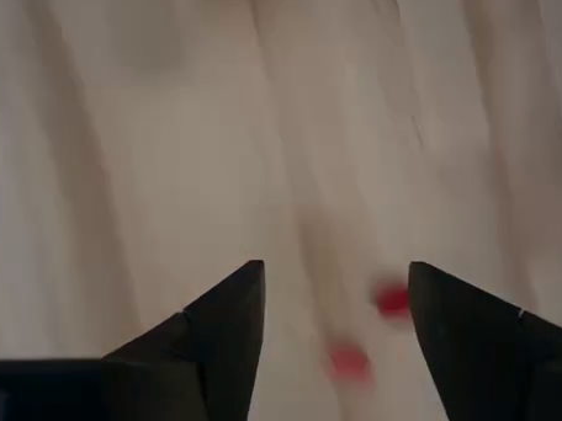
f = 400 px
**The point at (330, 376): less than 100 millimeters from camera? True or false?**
False.

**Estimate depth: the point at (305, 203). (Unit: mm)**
253 millimeters.

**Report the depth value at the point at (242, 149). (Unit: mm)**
254 millimeters.

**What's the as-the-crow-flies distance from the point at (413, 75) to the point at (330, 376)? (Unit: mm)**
200 millimeters.

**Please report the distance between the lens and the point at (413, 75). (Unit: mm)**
254 millimeters.

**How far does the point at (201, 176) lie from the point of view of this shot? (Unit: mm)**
254 millimeters.

